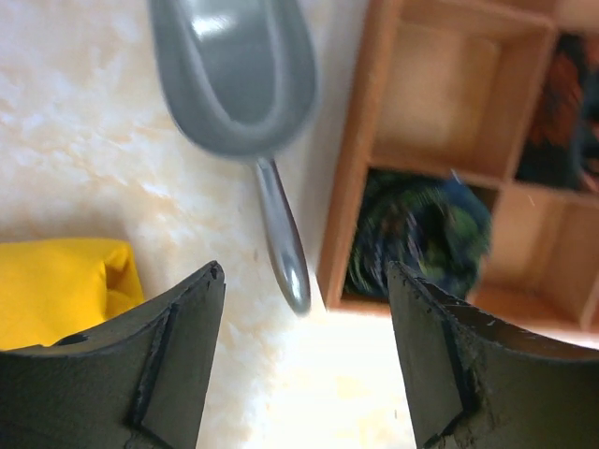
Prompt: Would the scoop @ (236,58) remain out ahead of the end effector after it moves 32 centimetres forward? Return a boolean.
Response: False

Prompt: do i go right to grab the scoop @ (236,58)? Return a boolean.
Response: False

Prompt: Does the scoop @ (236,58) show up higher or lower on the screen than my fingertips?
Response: Higher

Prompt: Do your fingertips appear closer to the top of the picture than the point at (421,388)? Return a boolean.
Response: True

